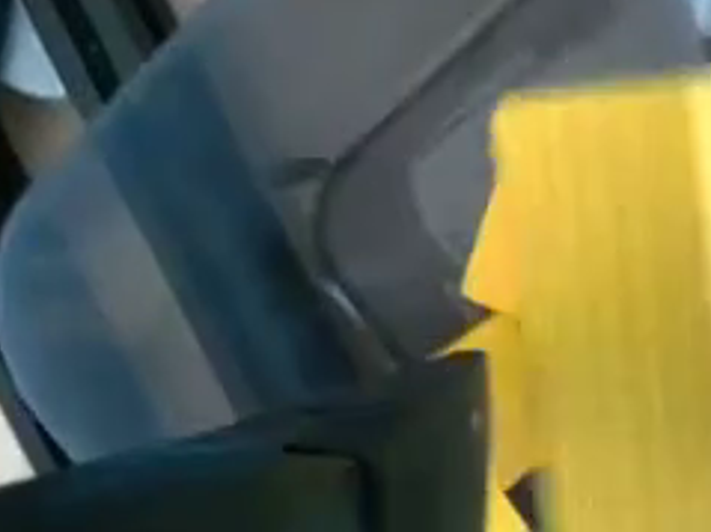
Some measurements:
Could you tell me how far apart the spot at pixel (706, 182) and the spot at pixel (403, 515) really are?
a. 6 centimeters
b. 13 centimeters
a

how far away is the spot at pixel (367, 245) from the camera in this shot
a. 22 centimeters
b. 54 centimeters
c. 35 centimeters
a

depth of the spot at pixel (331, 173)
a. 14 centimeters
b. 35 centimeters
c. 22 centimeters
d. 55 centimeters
c

